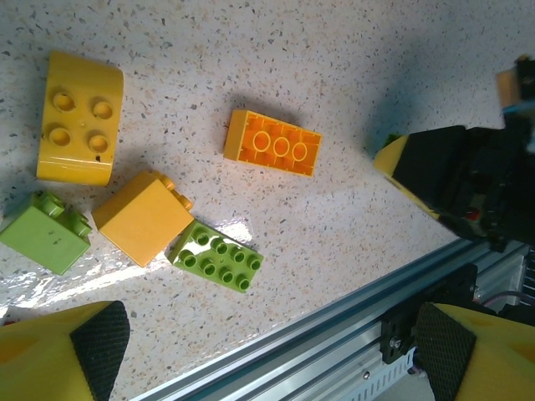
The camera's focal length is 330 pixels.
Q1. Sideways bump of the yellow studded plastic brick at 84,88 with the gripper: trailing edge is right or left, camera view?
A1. right

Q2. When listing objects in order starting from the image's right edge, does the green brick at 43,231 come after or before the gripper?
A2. after

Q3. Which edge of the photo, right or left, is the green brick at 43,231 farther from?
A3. right

